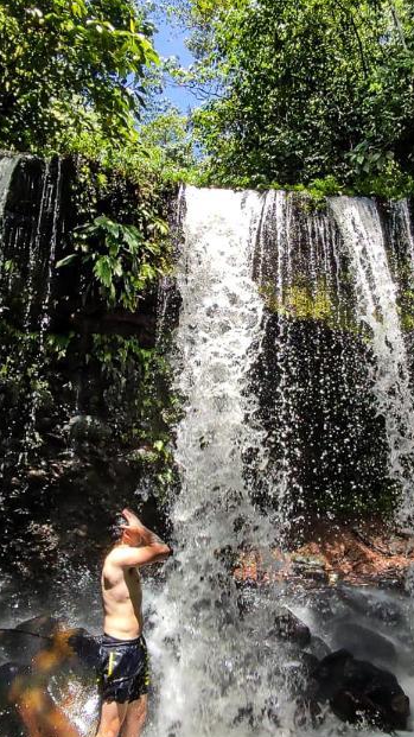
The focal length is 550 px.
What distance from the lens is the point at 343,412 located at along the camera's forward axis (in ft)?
29.0

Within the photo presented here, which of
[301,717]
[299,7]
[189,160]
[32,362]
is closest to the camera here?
[301,717]

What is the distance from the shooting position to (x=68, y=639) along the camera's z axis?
201 inches

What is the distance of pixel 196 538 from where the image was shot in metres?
7.32

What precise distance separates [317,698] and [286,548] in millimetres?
3237

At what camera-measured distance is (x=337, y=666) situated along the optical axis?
523 centimetres

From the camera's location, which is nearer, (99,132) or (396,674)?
(396,674)

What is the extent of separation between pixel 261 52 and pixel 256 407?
10.5 metres

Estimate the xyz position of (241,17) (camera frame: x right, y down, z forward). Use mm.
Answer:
(897, -9102, 14412)

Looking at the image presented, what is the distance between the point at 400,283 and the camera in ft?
29.1

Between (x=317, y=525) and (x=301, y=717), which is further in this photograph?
(x=317, y=525)

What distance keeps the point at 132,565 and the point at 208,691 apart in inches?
80.5

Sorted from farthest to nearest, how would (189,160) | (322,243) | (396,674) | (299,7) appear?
(189,160) → (299,7) → (322,243) → (396,674)

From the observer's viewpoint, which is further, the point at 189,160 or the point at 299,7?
the point at 189,160

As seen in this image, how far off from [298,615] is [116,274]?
196 inches

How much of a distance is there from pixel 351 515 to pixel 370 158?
6950mm

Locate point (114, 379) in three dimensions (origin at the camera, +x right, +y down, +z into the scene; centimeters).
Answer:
(-128, 15, 769)

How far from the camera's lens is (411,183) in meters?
9.87

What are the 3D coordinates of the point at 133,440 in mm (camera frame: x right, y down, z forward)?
(-1022, 1009, 7714)

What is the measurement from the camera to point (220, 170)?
49.7ft

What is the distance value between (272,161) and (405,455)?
26.4ft

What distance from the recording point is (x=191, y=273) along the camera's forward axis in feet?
27.2

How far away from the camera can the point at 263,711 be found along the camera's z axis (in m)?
5.13
